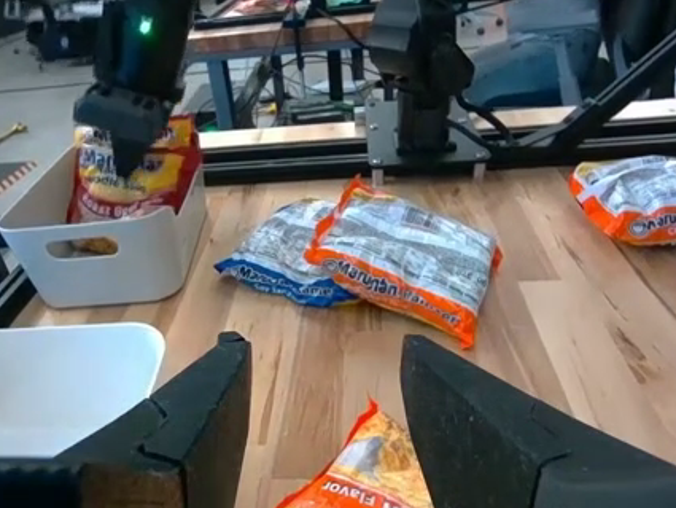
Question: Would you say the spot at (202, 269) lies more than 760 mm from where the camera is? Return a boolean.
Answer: False

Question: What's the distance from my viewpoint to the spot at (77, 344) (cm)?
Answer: 26.8 cm.

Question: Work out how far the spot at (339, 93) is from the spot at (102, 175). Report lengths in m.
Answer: 2.517 m.

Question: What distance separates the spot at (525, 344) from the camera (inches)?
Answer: 13.9 in.

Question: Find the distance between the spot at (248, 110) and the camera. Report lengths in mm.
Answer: 2038 mm.

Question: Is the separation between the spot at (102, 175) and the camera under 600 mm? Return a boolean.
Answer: True

